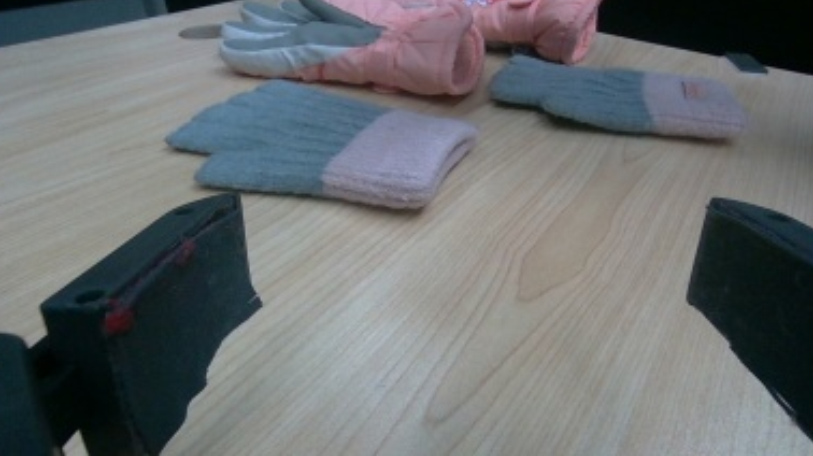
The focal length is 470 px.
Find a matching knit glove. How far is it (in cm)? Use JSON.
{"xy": [293, 138], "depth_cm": 24.8}
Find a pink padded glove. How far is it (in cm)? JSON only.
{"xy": [534, 13], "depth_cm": 36.5}
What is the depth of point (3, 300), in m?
0.167
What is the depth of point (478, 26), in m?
0.386
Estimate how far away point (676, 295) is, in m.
0.177
